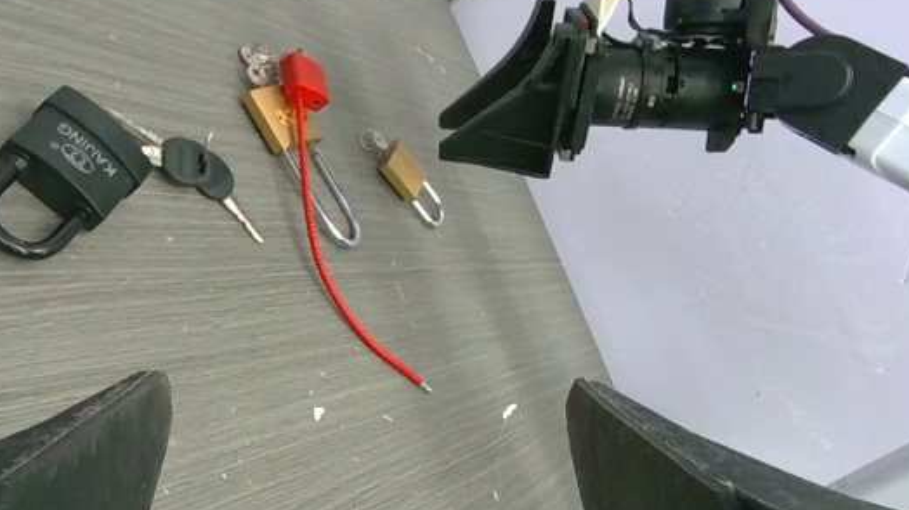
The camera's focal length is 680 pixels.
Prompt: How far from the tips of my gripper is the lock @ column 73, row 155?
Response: 229 millimetres.

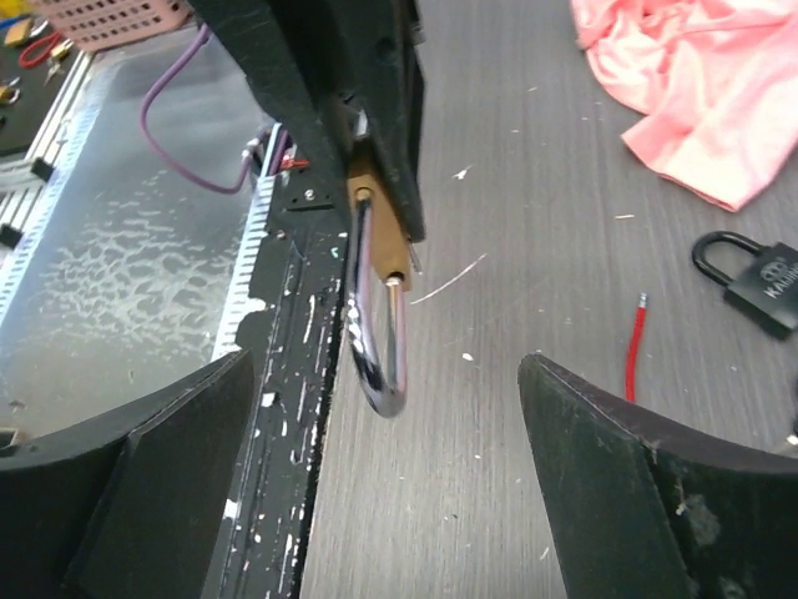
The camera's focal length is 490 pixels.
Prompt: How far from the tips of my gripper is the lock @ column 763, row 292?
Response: 313 millimetres.

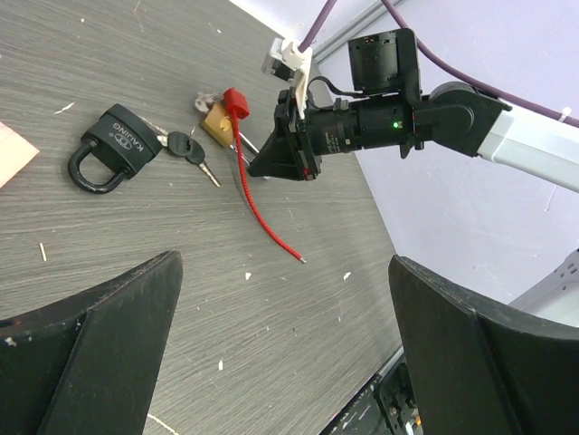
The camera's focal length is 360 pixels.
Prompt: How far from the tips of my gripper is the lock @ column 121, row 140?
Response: 233 millimetres.

